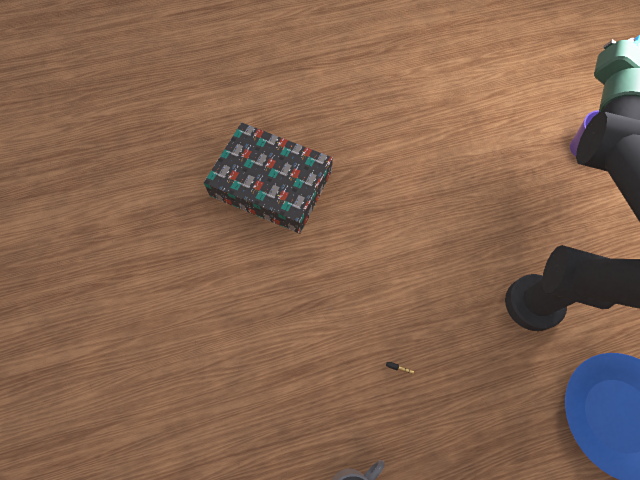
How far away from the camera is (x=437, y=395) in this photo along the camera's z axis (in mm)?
794

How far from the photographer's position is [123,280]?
0.87 m

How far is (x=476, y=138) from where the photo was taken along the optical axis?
1003 mm

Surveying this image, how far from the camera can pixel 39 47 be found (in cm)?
109.4

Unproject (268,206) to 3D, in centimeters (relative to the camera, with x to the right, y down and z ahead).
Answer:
(-10.1, -6.5, 86.8)

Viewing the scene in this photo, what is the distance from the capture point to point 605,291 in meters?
0.58

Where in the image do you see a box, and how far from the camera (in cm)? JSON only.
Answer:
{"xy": [269, 177], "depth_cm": 89.3}

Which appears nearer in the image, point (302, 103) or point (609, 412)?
point (609, 412)

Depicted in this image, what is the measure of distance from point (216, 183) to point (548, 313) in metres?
0.67

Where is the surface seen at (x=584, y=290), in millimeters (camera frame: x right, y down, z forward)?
(378, 72, 635)

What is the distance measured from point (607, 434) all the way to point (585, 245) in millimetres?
356

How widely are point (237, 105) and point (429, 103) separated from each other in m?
0.45

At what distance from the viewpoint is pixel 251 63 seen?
108.0 centimetres

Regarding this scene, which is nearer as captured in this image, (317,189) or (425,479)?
(425,479)

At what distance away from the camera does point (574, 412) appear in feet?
2.53

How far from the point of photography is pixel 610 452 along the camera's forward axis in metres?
0.76

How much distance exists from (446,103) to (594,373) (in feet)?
2.10

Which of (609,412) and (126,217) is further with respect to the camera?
(126,217)
